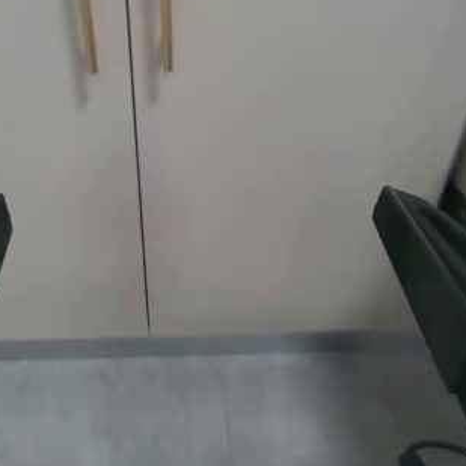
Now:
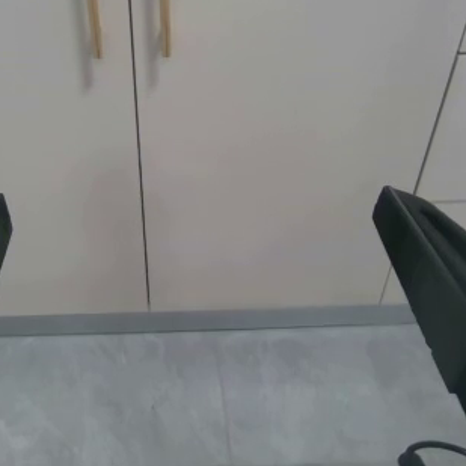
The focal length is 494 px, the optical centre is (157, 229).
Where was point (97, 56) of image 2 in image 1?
[92, 71]
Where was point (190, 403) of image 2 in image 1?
[193, 434]
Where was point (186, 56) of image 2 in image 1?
[190, 69]
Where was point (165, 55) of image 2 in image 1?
[167, 69]
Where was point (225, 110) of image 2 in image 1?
[232, 127]
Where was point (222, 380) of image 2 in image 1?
[226, 409]
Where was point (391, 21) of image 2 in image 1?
[414, 32]
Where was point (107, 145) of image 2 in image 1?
[104, 164]
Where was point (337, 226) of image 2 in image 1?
[350, 249]
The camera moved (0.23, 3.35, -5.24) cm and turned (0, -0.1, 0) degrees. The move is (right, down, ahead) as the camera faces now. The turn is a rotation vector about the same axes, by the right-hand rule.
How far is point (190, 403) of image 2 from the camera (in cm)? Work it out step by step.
Same point in image 1: (193, 434)
Lens distortion: small
With the camera's turn undone = (193, 434) rotated by (0, 0.1, 0) degrees = (194, 434)
Shift in y = 434 - 403 = 31 px
Pixels from centre = 434 - 229 = 205 px
Depth = (focal length * move down - pixels from centre * move ahead) / shift = (494 * 3.35 - 205 * (-5.24)) / 31 = (1654.9 - (-1074.2)) / 31 = 2729.1 / 31 = 88.0 cm
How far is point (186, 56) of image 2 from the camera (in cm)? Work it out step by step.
Same point in image 1: (190, 69)
Lens distortion: small
With the camera's turn undone = (190, 69) rotated by (0, 0.1, 0) degrees = (191, 69)
Shift in y = 69 - 56 = 13 px
Pixels from centre = 69 - 229 = -160 px
Depth = (focal length * move down - pixels from centre * move ahead) / shift = (494 * 3.35 - (-160) * (-5.24)) / 13 = (1654.9 - 838.4) / 13 = 816.5 / 13 = 62.8 cm
